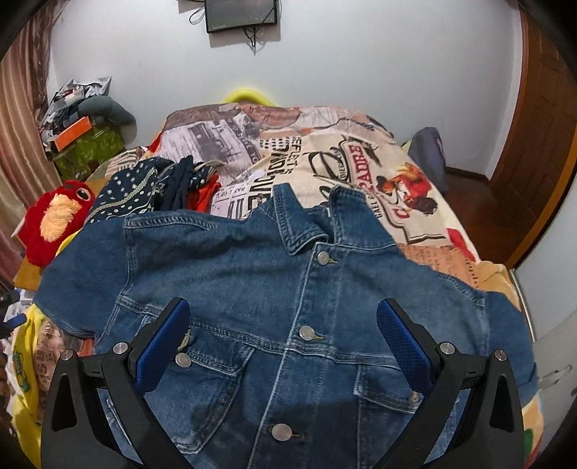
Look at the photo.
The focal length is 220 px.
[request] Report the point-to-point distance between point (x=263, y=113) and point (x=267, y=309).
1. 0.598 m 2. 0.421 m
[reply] 1
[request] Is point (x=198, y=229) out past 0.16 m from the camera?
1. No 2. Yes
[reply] 2
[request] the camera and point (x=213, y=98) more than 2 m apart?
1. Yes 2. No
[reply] 2
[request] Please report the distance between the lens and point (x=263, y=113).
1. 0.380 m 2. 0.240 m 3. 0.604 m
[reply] 3
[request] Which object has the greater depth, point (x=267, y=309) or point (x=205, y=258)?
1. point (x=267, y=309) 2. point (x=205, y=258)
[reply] 2
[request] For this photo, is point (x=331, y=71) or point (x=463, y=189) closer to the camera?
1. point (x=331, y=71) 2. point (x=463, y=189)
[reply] 1
